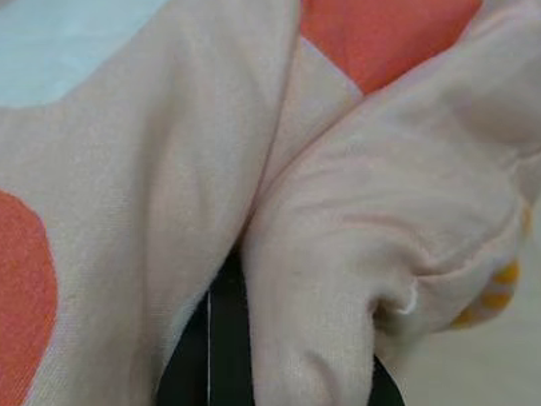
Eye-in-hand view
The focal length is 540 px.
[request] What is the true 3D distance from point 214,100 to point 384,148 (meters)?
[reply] 0.032 m
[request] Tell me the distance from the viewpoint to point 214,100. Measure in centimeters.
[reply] 9.8 cm
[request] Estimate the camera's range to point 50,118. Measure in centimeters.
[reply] 8.4 cm
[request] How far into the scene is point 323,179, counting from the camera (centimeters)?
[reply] 9.4 cm
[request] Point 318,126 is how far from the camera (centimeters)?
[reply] 10.8 cm
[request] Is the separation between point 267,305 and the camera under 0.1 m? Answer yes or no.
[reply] Yes
